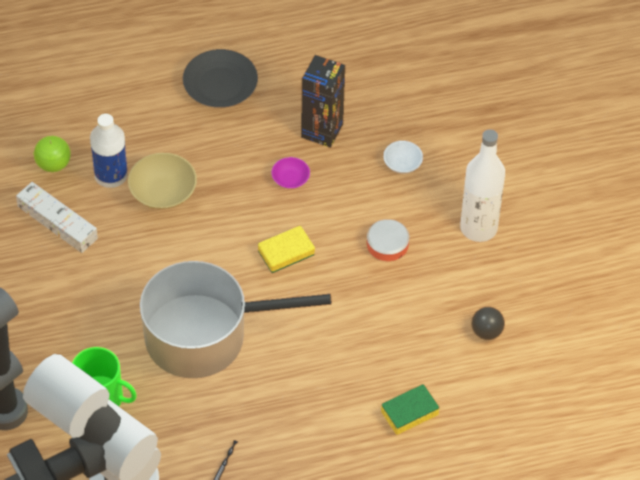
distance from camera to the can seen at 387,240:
14.8 feet
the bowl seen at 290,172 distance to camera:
15.3 feet
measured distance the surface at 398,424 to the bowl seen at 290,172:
2.1 feet
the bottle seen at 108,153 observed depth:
14.9 feet
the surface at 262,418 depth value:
14.2 feet
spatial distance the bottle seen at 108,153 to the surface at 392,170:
1.9 feet
